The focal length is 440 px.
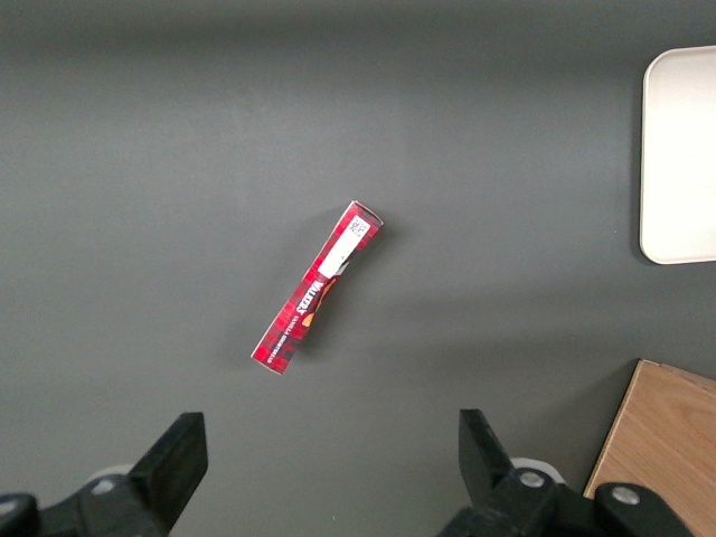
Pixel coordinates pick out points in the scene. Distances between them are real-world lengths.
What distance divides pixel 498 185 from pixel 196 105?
38.8 cm

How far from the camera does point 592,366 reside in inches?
23.01

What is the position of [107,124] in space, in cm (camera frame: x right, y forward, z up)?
(-31.2, 53.2, 18.5)

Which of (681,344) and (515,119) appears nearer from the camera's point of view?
(515,119)

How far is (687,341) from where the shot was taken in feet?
1.92

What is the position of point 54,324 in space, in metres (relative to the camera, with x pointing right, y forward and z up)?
(-0.403, 0.566, -0.067)

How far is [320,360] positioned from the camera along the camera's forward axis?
0.58 m

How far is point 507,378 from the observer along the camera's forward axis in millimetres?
587

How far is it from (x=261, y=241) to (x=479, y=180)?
0.944ft

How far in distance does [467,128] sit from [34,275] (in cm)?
58.4

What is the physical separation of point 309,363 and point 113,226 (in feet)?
1.00

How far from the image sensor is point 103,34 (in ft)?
1.69

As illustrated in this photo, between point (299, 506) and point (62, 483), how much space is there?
13.17 inches

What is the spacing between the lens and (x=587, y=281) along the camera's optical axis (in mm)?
570

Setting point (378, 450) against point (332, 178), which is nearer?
point (332, 178)

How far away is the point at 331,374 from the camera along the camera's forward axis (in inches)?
22.87

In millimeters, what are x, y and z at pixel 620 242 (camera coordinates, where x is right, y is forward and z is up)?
(339, 564, 42)

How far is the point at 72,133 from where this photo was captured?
1.747 ft

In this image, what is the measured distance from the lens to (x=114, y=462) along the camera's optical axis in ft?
2.02

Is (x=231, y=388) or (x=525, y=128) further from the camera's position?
(x=231, y=388)

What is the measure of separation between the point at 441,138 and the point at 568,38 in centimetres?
19.3
